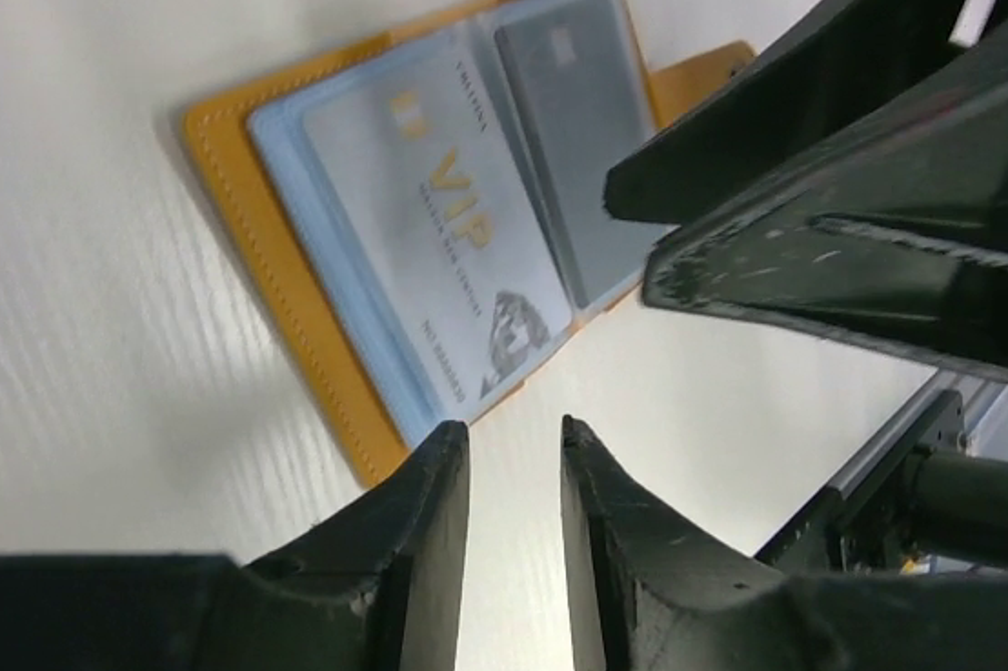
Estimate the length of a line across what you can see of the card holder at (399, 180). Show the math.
True span ≈ 9.7 cm
Edge pixels: (426, 17), (582, 321)
Apparent span = sqrt((582 - 426)^2 + (321 - 17)^2) = 342 px
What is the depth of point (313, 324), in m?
0.170
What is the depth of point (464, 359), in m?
0.192
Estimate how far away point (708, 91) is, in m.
0.269
